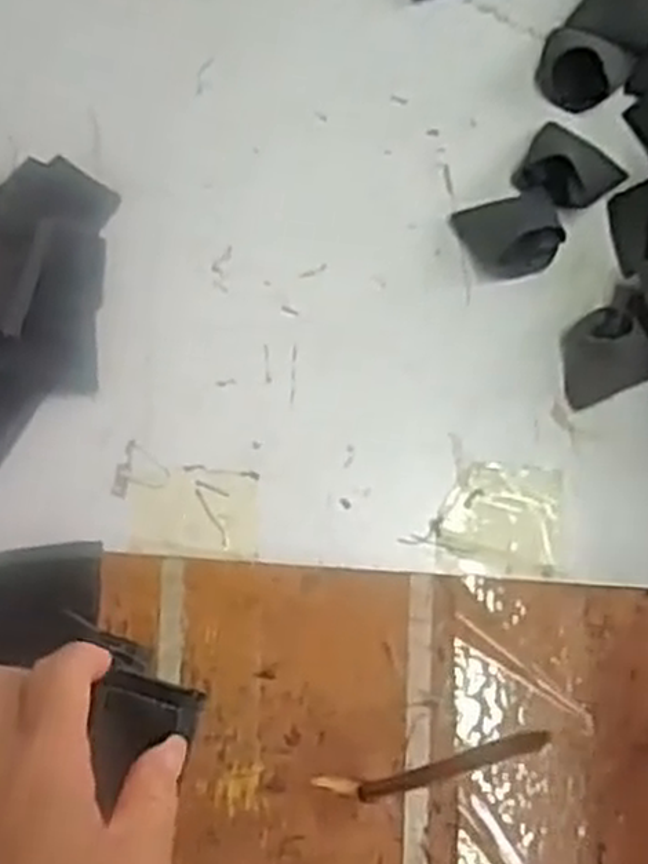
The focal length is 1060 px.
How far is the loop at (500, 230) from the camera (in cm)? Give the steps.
Edge pixels: (462, 249), (561, 220)
Physical span ≈ 4.6 cm
Apparent span = √((561 − 462)² + (249 − 220)²) = 103 px
Distance from the camera = focal length × physical span / apparent span = 1060 × 4.6 / 103 = 47.3 cm
